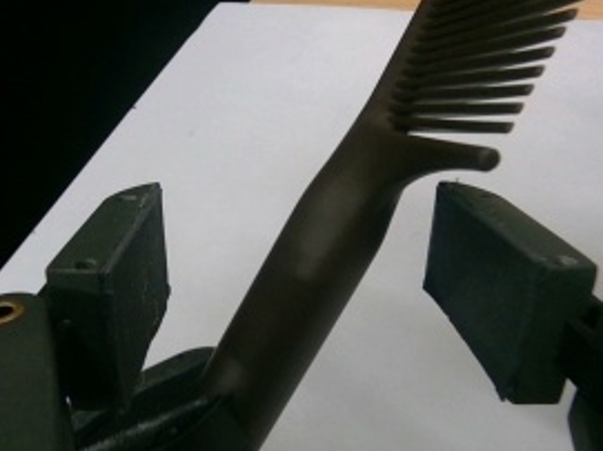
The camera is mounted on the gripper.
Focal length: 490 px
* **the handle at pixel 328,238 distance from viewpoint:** 99 millimetres
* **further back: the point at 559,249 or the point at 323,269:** The point at 323,269
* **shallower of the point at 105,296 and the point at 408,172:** The point at 105,296
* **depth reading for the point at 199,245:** 282 millimetres
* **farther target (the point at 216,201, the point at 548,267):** The point at 216,201
